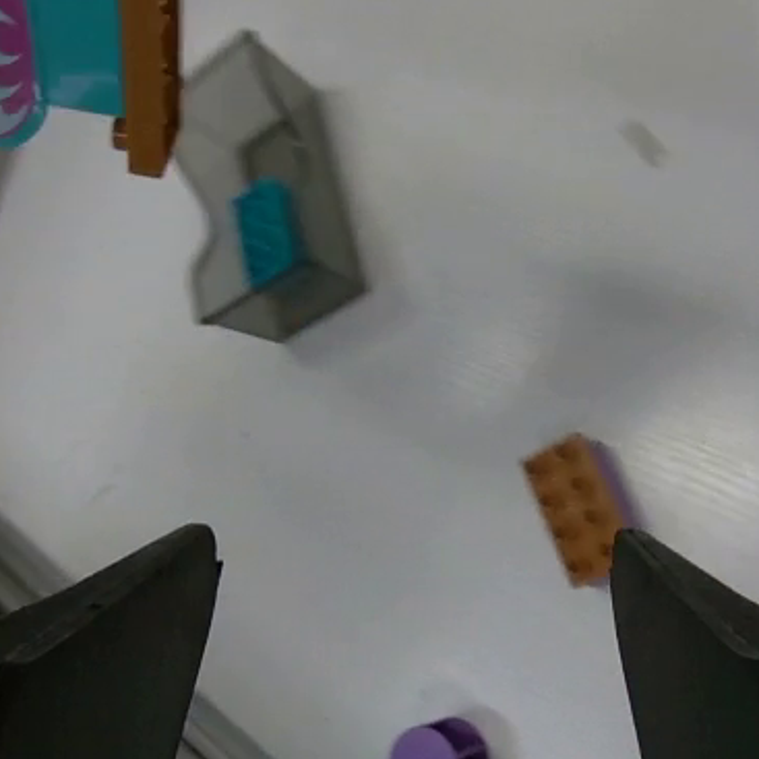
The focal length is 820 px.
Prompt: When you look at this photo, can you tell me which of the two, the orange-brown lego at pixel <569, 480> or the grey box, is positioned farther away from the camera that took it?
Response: The grey box is the more distant one.

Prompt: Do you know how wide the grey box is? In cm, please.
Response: Somewhere near 8.5 cm.

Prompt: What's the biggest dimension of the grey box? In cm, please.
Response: Roughly 17.1 cm.

